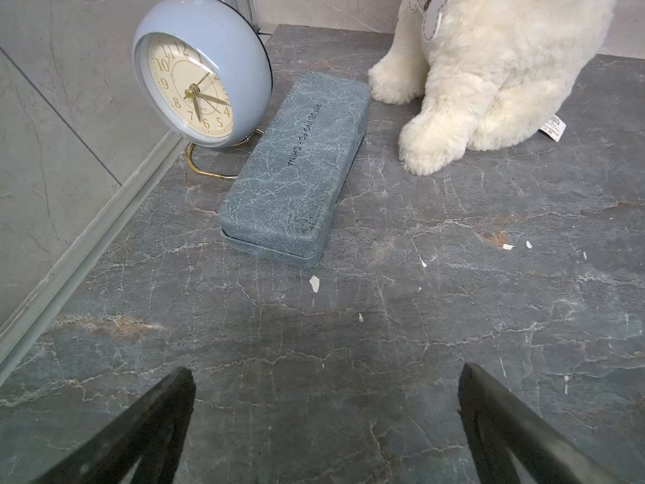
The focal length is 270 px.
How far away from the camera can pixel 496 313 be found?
16.1cm

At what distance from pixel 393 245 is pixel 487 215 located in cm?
7.4

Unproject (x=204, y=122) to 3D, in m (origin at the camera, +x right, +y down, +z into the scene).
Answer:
(-0.092, -0.088, 0.208)

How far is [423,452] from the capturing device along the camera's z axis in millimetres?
130

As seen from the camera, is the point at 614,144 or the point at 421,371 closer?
the point at 421,371

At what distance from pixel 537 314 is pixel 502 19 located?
169 millimetres

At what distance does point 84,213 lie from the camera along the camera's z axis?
0.251 m

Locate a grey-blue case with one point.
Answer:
(294, 167)

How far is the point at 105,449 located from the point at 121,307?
135 millimetres

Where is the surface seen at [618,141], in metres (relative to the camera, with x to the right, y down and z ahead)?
(0.254, -0.081, 0.226)

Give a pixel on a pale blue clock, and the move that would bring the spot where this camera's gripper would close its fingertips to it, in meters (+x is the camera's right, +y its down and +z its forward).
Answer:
(198, 76), offset (-0.086, -0.153, 0.085)

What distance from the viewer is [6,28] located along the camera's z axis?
18.0 cm

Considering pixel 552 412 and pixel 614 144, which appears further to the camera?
pixel 614 144

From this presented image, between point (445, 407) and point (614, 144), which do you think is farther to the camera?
point (614, 144)

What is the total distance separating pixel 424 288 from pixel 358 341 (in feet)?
0.172

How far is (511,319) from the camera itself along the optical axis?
159 mm

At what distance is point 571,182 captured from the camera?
0.207 meters

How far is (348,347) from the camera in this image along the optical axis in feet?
0.509

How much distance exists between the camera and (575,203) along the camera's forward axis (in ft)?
0.646
